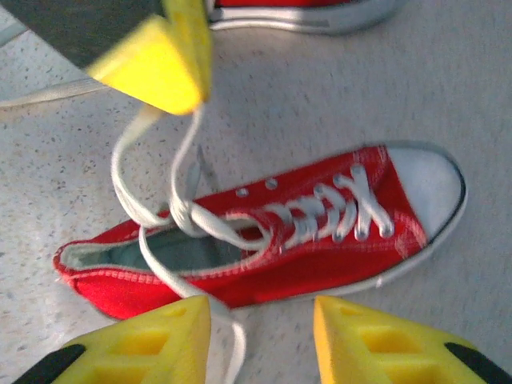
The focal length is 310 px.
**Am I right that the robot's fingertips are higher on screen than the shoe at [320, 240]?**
No.

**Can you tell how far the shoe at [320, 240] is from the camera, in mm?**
Roughly 181 millimeters from the viewpoint.

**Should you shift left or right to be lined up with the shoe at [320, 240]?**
Right for the shoe at [320, 240].

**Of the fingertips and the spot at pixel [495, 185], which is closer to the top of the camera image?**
The spot at pixel [495, 185] is nearer the top of the camera image than the fingertips.

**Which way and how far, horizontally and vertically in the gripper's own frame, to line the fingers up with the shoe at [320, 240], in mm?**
You'd move 35 millimeters to the right and 31 millimeters down.

